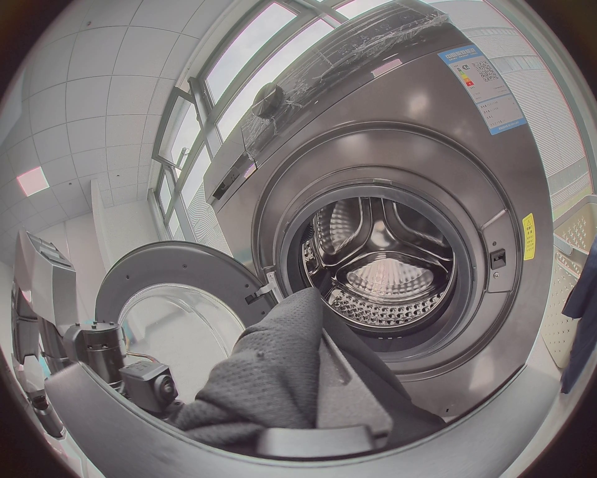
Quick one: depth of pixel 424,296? 39.9 centimetres
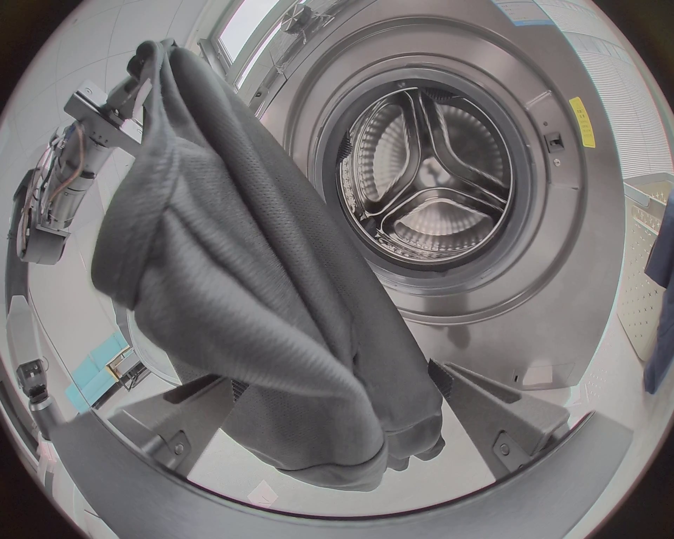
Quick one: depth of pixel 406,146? 41.0 centimetres
